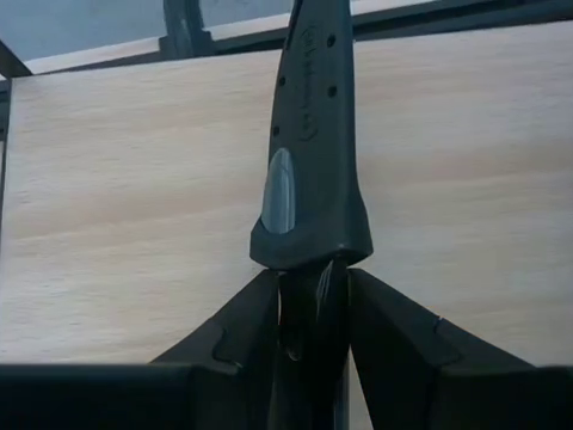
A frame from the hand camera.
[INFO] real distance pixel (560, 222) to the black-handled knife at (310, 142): 10.5 cm.
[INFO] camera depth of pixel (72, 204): 13.7 cm.
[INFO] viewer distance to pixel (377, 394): 8.0 cm.
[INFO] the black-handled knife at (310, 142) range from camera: 9.9 cm.
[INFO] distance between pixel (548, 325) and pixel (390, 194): 6.9 cm.
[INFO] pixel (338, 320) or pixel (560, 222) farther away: Pixel (560, 222).
